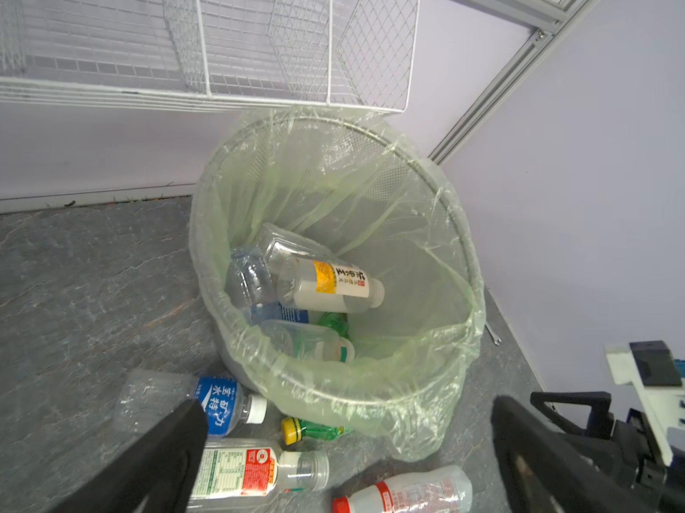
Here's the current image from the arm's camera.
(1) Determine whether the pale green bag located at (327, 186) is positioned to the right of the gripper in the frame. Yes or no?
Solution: No
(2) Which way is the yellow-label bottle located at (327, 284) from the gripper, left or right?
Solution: Left
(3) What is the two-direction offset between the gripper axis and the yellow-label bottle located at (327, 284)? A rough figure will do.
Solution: Left: 2 cm; down: 10 cm
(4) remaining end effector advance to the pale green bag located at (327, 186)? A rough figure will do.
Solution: 29 cm
